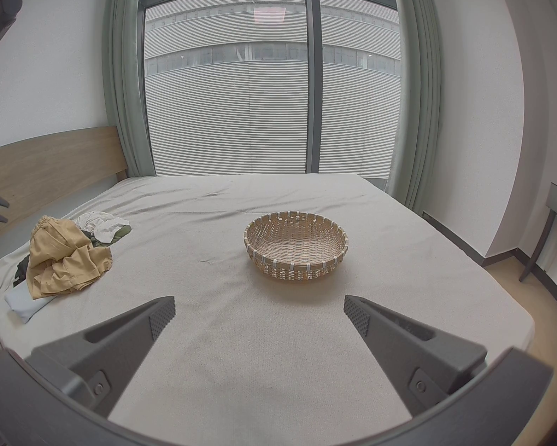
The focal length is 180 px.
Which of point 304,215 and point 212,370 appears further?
point 304,215

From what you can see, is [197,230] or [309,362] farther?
[197,230]

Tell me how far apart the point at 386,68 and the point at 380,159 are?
29.56 inches

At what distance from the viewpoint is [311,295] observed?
0.40 meters

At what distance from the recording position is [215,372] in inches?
9.81

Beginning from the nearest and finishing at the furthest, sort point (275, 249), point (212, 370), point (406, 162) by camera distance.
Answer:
point (212, 370) < point (275, 249) < point (406, 162)

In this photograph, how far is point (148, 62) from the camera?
3.137ft

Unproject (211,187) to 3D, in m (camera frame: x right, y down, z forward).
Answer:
(-0.402, -0.212, 1.050)

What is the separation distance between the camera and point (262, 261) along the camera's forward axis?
40.7 centimetres

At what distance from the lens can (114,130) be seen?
1.03 metres

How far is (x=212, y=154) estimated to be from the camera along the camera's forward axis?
1381 millimetres

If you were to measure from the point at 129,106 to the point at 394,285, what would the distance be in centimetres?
185.1

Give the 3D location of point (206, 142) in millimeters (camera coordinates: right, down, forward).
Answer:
(-578, -655, 1331)

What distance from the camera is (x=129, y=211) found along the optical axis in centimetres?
73.2

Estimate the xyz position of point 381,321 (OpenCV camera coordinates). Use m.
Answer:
(0.046, 0.044, 0.071)

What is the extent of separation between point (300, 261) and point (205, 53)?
1.61m

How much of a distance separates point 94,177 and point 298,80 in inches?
66.82

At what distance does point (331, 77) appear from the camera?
109.5 cm

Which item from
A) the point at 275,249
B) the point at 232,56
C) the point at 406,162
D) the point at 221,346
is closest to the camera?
the point at 221,346

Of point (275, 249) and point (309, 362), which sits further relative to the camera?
point (275, 249)

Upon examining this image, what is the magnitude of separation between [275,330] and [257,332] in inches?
1.40

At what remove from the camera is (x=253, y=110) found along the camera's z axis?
1.26m

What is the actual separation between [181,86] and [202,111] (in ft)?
0.94
